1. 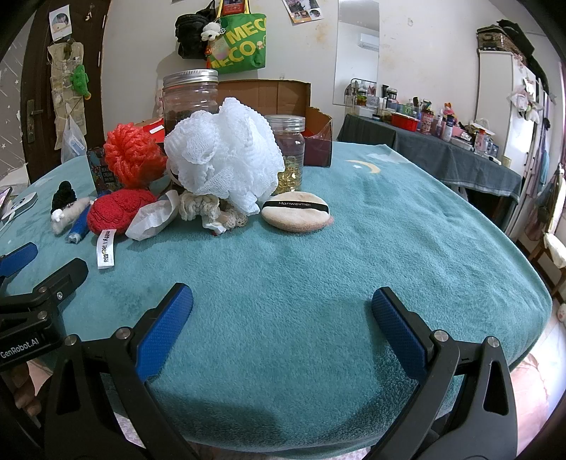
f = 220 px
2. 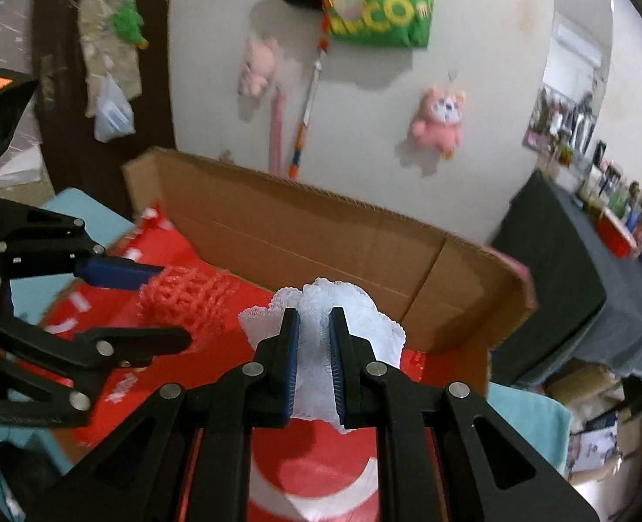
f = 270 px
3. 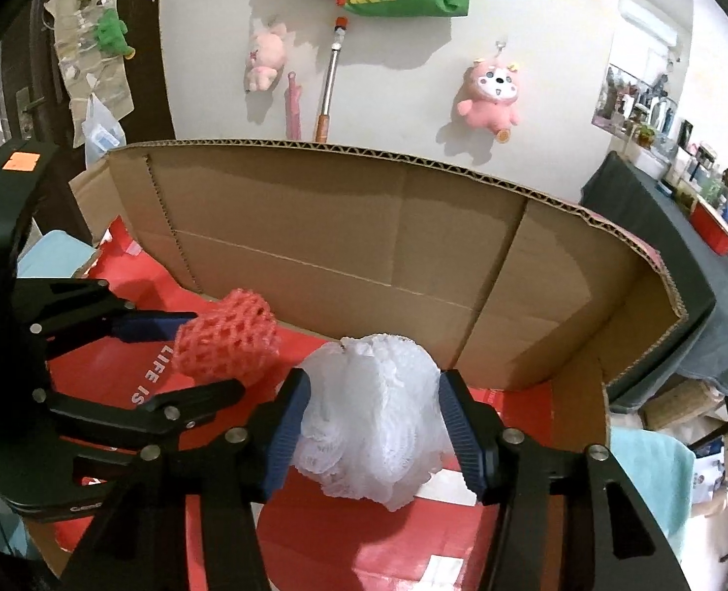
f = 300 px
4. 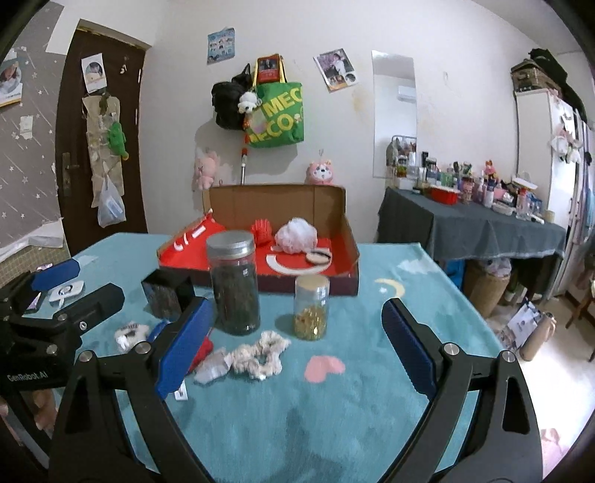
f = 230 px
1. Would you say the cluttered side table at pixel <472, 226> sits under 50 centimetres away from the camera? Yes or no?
no
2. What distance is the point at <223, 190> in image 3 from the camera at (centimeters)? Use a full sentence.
The range from the camera to the point at <223, 190> in image 3 is 14.2 centimetres.
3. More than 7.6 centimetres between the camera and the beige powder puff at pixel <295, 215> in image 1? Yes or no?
yes
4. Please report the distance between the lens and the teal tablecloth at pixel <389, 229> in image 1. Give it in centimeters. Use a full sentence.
In camera coordinates, the teal tablecloth at pixel <389, 229> in image 1 has a depth of 17.0 centimetres.
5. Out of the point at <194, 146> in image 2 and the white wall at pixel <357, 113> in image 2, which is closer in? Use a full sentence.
Of the point at <194, 146> in image 2 and the white wall at pixel <357, 113> in image 2, nearest the camera position is the white wall at pixel <357, 113> in image 2.
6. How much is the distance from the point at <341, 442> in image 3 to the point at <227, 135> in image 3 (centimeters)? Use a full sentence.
The real-world distance between the point at <341, 442> in image 3 and the point at <227, 135> in image 3 is approximately 140.8 centimetres.
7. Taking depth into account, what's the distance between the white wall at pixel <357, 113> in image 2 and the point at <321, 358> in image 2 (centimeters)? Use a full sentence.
Measured in 3D, the distance from the white wall at pixel <357, 113> in image 2 to the point at <321, 358> in image 2 is 103.2 centimetres.
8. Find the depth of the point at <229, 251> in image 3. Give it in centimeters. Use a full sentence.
The point at <229, 251> in image 3 appears at a camera distance of 17.7 centimetres.
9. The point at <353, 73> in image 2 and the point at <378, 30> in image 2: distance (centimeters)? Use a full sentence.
The distance separating the point at <353, 73> in image 2 and the point at <378, 30> in image 2 is roughly 27.5 centimetres.
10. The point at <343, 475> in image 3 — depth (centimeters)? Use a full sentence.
The camera is separated from the point at <343, 475> in image 3 by 10.5 centimetres.
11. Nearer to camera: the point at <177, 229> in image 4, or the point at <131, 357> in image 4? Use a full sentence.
Comparing the point at <177, 229> in image 4 with the point at <131, 357> in image 4, the nearer to the camera is the point at <131, 357> in image 4.
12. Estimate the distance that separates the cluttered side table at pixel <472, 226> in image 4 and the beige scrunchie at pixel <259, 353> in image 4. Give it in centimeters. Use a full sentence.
The vector from the cluttered side table at pixel <472, 226> in image 4 to the beige scrunchie at pixel <259, 353> in image 4 has a length of 92.1 centimetres.
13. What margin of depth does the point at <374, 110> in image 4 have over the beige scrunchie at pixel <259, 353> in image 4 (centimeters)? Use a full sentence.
The camera's distance to the point at <374, 110> in image 4 is greater than its distance to the beige scrunchie at pixel <259, 353> in image 4 by 97.8 centimetres.
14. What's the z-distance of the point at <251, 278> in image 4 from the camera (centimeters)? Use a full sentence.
Measured from the camera, the point at <251, 278> in image 4 is 26.2 centimetres away.
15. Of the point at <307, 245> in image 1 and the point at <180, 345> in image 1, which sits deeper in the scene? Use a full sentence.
Of the point at <307, 245> in image 1 and the point at <180, 345> in image 1, the camera is farther from the point at <307, 245> in image 1.
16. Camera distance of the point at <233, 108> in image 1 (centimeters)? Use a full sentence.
From where the picture was taken, the point at <233, 108> in image 1 is about 12.7 centimetres away.
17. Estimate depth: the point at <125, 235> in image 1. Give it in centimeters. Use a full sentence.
The image puts the point at <125, 235> in image 1 at a depth of 14.7 centimetres.
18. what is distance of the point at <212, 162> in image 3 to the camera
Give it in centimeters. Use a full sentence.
The depth of the point at <212, 162> in image 3 is 13.1 centimetres.
